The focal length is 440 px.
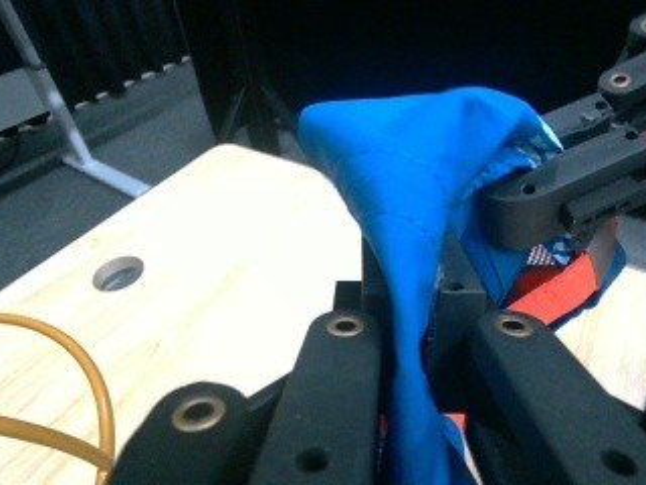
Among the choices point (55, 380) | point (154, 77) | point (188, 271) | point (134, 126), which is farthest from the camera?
point (154, 77)

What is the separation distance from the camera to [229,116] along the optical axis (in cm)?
157.4

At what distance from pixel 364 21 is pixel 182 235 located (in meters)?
1.042

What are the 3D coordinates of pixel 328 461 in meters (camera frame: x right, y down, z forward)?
(0.001, 0.024, 0.049)

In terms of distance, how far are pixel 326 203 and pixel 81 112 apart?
6.902 ft

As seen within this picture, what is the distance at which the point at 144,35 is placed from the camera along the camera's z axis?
2.243m

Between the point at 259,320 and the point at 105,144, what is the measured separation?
1.821m

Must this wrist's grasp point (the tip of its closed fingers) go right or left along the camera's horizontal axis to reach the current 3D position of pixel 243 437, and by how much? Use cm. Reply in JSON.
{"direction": "left", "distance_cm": 3.0}

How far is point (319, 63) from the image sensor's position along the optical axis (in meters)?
1.471

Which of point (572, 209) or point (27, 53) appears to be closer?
point (572, 209)

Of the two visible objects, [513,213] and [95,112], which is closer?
[513,213]

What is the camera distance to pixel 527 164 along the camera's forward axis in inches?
4.19

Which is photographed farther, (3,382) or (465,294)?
(3,382)

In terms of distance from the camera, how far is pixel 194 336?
40.0cm

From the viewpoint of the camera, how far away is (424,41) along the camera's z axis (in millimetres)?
1167

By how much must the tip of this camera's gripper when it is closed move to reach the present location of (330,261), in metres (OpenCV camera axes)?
(-0.012, 0.012, 0.341)

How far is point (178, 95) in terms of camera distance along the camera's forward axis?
7.444 feet

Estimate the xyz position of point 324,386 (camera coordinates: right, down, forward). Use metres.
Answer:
(0.000, 0.020, 0.061)

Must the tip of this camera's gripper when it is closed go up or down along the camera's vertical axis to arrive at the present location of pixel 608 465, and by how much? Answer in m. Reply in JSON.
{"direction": "down", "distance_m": 0.018}

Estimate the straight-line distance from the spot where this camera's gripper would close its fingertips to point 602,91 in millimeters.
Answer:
80

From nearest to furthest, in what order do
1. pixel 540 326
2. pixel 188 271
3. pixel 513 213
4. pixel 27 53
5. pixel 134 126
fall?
pixel 540 326 < pixel 513 213 < pixel 188 271 < pixel 27 53 < pixel 134 126

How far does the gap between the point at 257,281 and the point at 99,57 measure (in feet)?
6.917

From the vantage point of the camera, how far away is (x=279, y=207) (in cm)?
52.8

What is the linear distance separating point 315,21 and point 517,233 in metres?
1.457

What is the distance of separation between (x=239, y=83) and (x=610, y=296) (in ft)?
4.694

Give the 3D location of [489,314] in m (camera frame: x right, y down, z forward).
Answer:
(0.030, 0.013, 0.075)

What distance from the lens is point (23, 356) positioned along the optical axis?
401 mm
